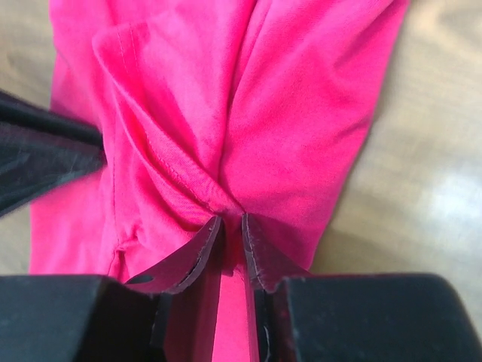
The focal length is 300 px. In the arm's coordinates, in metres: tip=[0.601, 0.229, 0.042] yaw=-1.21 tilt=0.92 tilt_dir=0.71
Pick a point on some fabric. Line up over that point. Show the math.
Fabric: at (231, 107)
Where the gripper would land: (232, 221)
Offset right in the picture ≈ 0.005 m
Offset up in the picture ≈ 0.055 m
Picture right, in the arm's axes = (cos(yaw), sin(yaw)) = (cos(-1.21), sin(-1.21)) = (0.353, -0.936)
Picture up, in the arm's axes = (-sin(yaw), cos(yaw)) = (0.936, 0.353)
Move = offset right · picture right + offset up · picture up = 0.005 · (0.353, -0.936) + 0.055 · (0.936, 0.353) = (0.053, 0.015) m
New position = tip + move = (0.601, 0.229) + (0.053, 0.015) = (0.654, 0.244) m
Length of the move = √(0.053² + 0.015²) = 0.055 m
Lined up before moving (within 0.02 m)? 0.055 ≥ 0.02, so no
